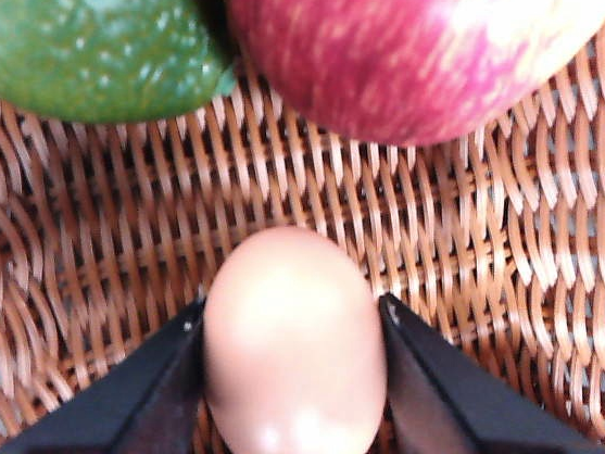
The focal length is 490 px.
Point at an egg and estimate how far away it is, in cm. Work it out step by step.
Position in the image: (295, 358)
Endpoints: (204, 340), (382, 340)
Size in the image = 382 − 204 = 178 px
Real size ≈ 3.9 cm
Depth = focal length × real size / size in the image = 490 × 3.9 / 178 = 10.7 cm
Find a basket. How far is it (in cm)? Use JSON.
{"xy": [83, 231], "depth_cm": 13.5}
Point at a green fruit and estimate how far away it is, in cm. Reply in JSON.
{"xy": [92, 27], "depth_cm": 8.6}
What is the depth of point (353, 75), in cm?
7.8
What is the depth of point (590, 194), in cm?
12.1
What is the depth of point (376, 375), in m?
0.11
